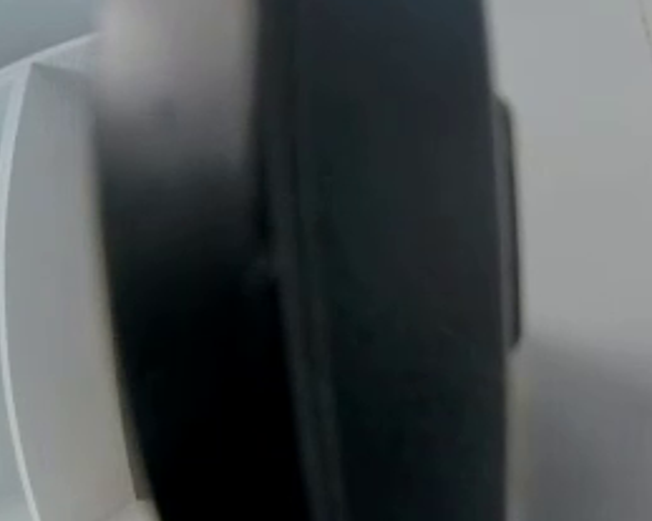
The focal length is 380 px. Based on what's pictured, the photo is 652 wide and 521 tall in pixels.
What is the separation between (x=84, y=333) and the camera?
0.59m

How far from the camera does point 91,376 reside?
592mm

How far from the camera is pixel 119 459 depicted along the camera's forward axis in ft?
1.99

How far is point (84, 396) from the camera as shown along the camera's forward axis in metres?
0.56
